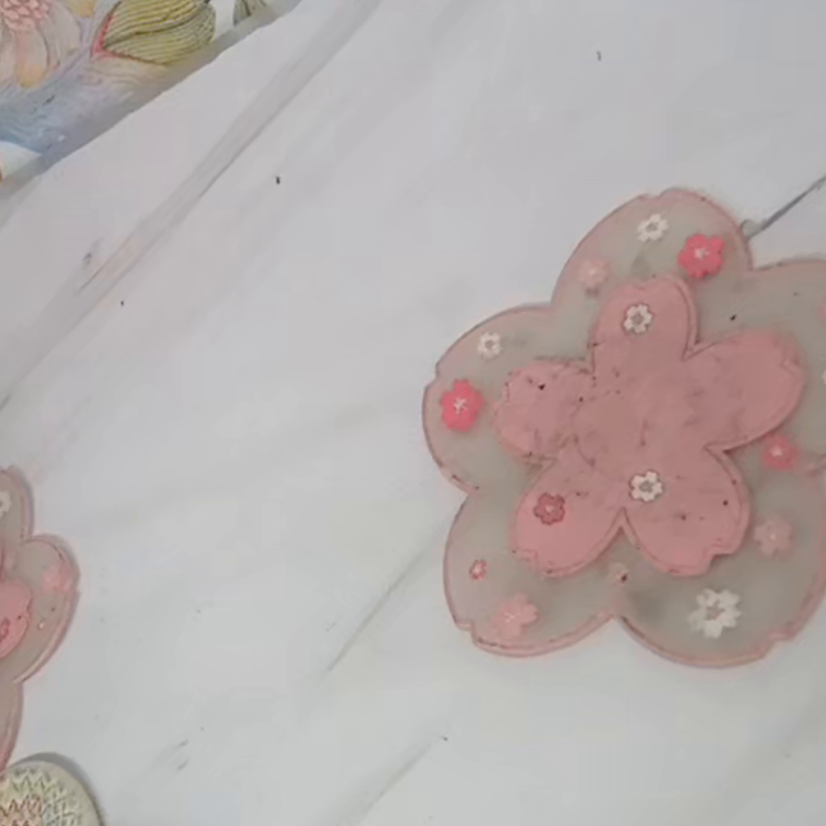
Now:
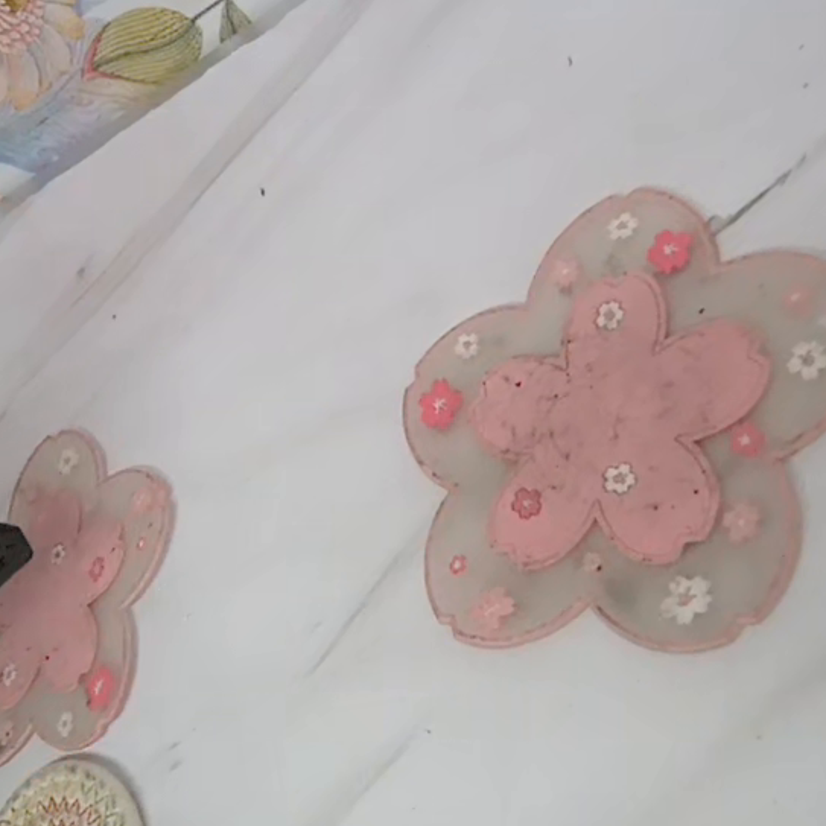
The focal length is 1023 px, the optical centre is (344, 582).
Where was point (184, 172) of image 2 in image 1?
[197, 157]
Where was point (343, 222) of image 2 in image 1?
[361, 214]
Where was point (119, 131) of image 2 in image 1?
[129, 113]
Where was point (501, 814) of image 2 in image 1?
out of view
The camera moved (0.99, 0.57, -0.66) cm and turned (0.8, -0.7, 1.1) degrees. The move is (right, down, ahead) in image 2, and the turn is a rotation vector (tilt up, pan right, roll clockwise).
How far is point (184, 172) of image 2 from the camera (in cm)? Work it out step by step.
In image 1: (197, 157)
Lens distortion: small, but non-square pixels can throw off triangulation
Depth ≈ 51.4 cm
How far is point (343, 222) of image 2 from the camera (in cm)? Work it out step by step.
In image 1: (361, 214)
Lens distortion: small, but non-square pixels can throw off triangulation
Depth ≈ 43.5 cm
